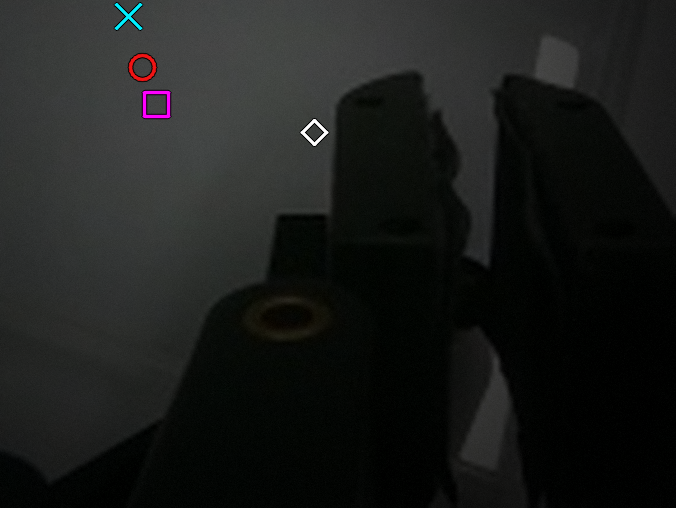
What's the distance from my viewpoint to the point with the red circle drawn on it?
~0.117m.
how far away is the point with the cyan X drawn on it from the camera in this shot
~0.119m.
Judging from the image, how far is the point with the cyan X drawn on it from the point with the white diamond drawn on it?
~0.026m.
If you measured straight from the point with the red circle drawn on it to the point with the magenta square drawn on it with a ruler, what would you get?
~0.005m.
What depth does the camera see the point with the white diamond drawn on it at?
~0.119m.
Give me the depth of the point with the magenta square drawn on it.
~0.116m.
